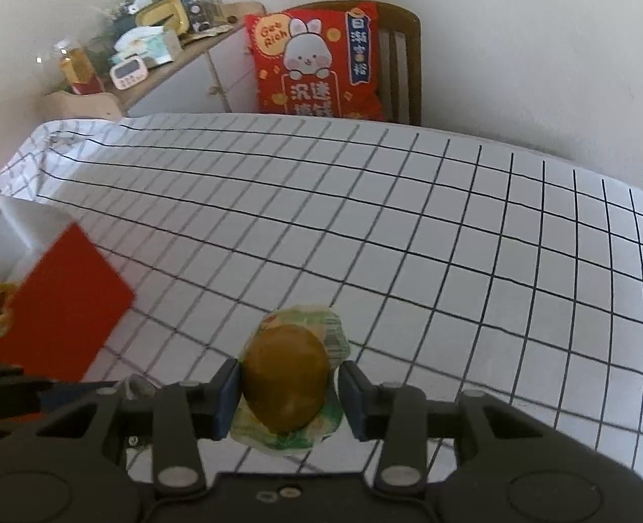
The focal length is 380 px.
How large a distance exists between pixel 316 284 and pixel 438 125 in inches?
36.35

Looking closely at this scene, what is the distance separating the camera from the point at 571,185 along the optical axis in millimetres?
331

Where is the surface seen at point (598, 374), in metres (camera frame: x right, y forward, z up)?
(0.205, 0.212, -0.078)

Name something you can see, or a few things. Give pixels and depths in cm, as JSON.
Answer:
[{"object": "cluttered sideboard", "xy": [147, 51], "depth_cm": 69.6}]

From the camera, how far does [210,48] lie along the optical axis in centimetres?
79.4

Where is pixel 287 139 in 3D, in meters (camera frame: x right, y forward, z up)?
(-0.041, 0.453, 0.153)

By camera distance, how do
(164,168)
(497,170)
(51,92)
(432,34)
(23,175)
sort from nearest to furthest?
(497,170)
(164,168)
(23,175)
(51,92)
(432,34)

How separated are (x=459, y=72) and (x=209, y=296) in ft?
3.024

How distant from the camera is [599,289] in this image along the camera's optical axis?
0.253 metres

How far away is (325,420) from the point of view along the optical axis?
128 millimetres

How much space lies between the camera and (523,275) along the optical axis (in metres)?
0.277

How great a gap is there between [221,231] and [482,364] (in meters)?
0.268

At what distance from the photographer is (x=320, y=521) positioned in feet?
0.150

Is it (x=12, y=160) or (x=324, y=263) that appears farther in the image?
(x=12, y=160)

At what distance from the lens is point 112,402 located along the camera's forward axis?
76 millimetres

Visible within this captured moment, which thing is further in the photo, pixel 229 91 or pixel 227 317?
pixel 229 91

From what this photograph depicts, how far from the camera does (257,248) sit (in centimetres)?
34.4

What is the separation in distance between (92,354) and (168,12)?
945 millimetres
